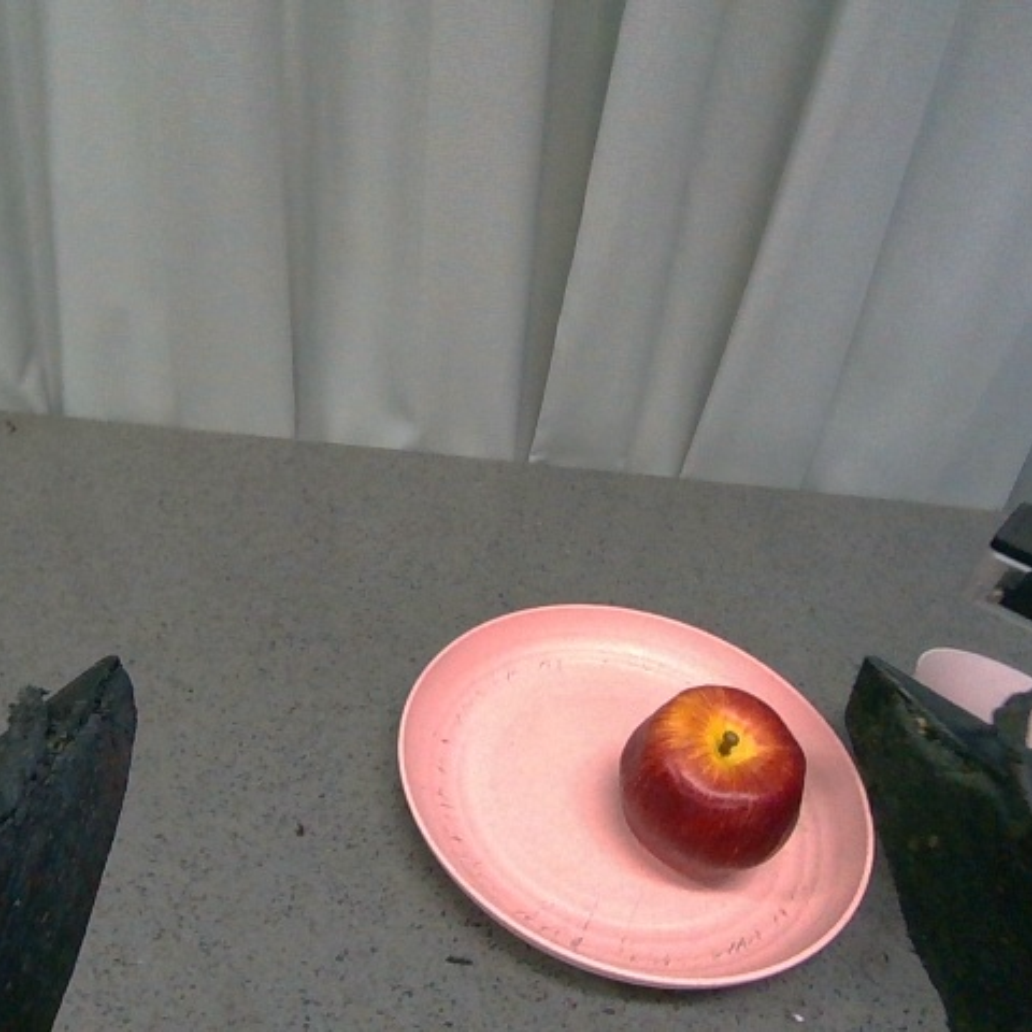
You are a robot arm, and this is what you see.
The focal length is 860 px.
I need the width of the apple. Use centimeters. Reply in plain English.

The apple has a width of 8.2 cm.

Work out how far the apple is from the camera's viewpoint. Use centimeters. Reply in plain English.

In this image, the depth of the apple is roughly 36.2 cm.

